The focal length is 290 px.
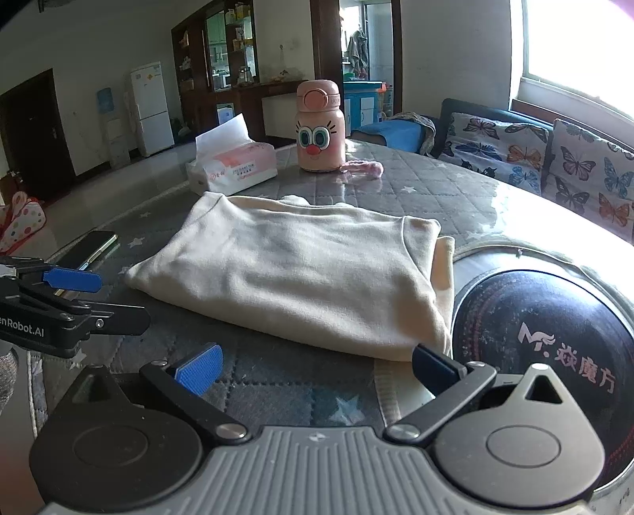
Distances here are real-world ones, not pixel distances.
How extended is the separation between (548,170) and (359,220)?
1.56 metres

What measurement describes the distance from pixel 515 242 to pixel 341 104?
8.914ft

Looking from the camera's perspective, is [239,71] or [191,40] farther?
[191,40]

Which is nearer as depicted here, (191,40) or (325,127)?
(325,127)

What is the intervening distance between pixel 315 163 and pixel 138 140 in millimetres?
4538

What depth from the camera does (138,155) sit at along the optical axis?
375.3cm

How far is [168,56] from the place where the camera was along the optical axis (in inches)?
129.98

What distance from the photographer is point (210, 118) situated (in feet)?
12.35

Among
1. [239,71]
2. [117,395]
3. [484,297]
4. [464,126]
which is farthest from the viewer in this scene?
[239,71]

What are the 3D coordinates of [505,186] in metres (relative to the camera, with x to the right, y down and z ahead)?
(0.330, -0.155, 0.424)

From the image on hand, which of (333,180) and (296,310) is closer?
(296,310)

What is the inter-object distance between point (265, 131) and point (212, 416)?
11.221ft

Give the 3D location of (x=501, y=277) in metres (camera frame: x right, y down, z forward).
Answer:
(0.178, 0.002, 0.246)

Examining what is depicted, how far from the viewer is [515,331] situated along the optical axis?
0.20 metres

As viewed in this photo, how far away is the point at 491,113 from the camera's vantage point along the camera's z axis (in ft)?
4.40

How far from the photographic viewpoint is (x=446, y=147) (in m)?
1.44

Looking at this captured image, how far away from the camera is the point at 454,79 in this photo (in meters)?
1.46

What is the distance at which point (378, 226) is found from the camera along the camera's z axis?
0.887 feet

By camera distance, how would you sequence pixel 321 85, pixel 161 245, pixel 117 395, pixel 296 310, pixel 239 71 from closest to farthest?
pixel 117 395, pixel 296 310, pixel 161 245, pixel 321 85, pixel 239 71

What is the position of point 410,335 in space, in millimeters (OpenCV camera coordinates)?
(58, 37, 174)

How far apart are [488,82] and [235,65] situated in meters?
2.85

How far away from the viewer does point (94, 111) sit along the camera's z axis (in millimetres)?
2952

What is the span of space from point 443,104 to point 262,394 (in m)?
1.97
